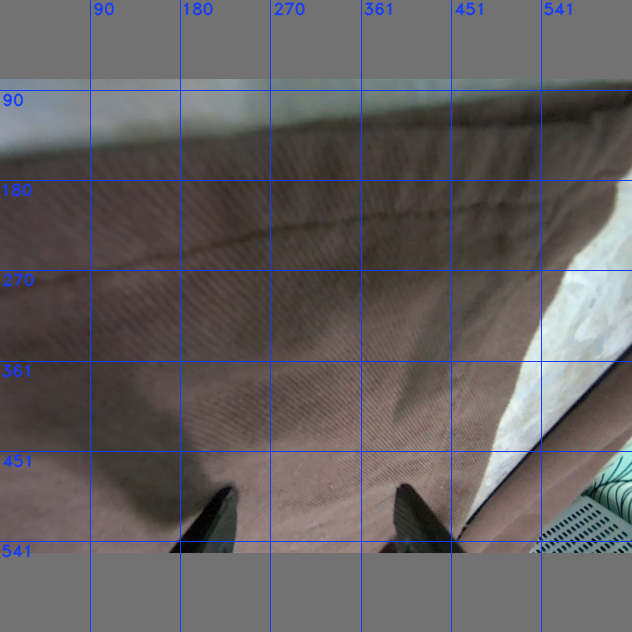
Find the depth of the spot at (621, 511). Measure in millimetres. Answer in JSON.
{"result_mm": 580}
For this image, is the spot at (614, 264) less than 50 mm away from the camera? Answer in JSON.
{"result": false}
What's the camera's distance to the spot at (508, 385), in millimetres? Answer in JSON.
{"result_mm": 134}
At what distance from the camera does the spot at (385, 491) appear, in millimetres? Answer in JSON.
{"result_mm": 145}
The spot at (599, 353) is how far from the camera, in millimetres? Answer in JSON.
{"result_mm": 161}
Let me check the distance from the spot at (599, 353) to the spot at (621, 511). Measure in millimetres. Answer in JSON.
{"result_mm": 700}
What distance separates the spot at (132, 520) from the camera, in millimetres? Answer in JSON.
{"result_mm": 82}
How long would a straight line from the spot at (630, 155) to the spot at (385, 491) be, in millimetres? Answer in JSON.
{"result_mm": 143}
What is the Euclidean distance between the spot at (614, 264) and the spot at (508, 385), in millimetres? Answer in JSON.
{"result_mm": 57}
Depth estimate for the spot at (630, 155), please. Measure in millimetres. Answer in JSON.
{"result_mm": 78}
